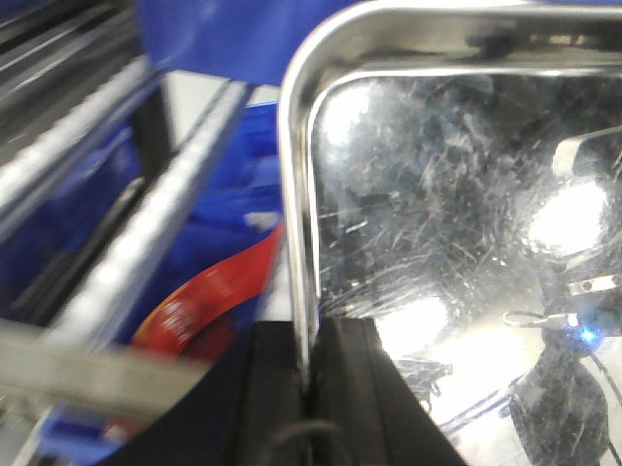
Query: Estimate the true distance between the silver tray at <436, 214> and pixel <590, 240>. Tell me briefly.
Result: About 5.5 cm.
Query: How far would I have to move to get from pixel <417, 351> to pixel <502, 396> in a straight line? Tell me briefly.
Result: I get 3.5 cm.
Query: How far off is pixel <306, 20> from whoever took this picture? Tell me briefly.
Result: 51.2 cm from the camera.
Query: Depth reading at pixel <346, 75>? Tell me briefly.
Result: The camera is 15.0 cm from pixel <346, 75>.
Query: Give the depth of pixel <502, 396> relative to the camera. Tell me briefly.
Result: Estimated at 16.3 cm.
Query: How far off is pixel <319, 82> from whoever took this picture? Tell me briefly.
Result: Looks like 14.7 cm.
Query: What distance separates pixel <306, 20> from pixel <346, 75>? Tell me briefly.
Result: The distance is about 39.6 cm.
